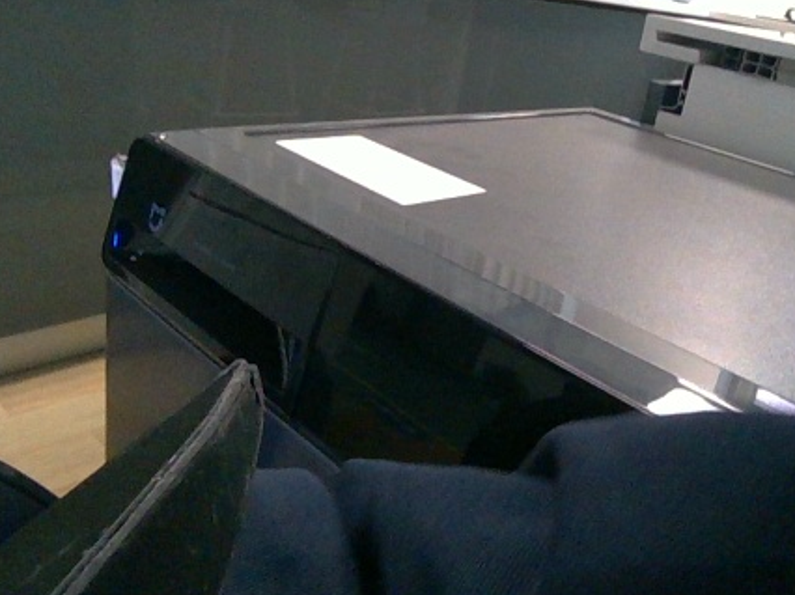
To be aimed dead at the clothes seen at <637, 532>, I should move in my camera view down.
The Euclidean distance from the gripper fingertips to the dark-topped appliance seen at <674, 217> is 43.5 centimetres.
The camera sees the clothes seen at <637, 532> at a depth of 10.5 centimetres.
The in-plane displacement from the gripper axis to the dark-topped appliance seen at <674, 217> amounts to 12.1 centimetres to the right and 19.6 centimetres down.
